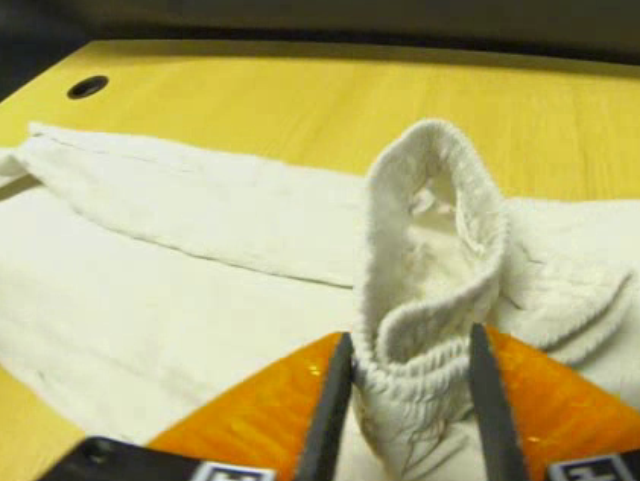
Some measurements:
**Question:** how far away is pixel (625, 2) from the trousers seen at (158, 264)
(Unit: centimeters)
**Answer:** Around 49.8 cm

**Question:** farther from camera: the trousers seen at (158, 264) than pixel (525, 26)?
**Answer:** Nope

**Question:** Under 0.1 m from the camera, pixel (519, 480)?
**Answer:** Yep

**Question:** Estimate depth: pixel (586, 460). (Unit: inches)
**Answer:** Around 2.7 in

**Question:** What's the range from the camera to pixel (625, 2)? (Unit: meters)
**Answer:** Around 0.358 m

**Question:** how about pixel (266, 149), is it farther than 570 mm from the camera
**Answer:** Nope

